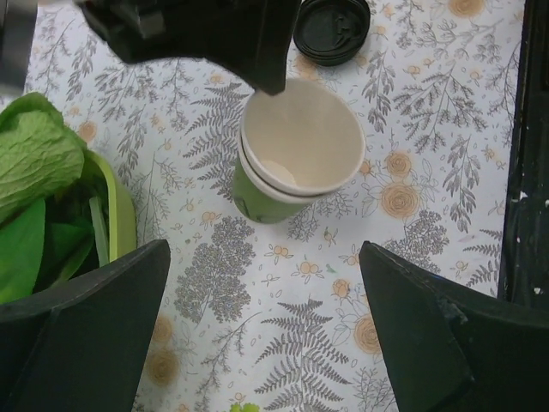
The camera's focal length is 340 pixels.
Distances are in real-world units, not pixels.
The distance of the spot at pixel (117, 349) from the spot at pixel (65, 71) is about 0.517 meters.
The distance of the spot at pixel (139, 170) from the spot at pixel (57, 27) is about 0.279 meters.
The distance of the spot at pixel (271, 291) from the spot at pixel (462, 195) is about 0.235 meters.
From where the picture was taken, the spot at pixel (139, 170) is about 0.433 meters away.
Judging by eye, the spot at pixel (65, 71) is 0.484 meters from the camera.
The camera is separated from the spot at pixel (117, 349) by 0.101 meters.
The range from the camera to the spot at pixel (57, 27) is 0.502 meters.
